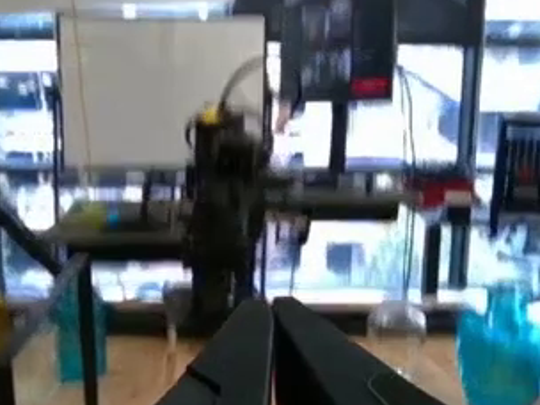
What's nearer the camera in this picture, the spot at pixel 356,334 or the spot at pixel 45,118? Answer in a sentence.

I'd say the spot at pixel 356,334.

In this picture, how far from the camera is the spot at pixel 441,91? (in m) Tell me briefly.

Estimated at 3.80 m.

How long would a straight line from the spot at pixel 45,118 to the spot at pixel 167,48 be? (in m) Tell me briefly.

Around 0.87 m.

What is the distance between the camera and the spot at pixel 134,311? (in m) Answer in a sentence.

It's 0.79 m away.

